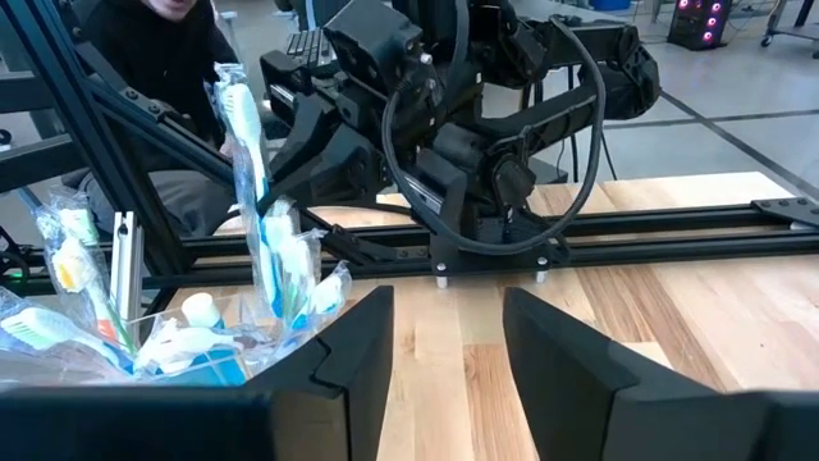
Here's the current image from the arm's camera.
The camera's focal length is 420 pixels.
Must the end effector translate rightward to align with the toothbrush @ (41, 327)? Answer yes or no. no
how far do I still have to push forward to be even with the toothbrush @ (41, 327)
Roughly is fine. 8 centimeters
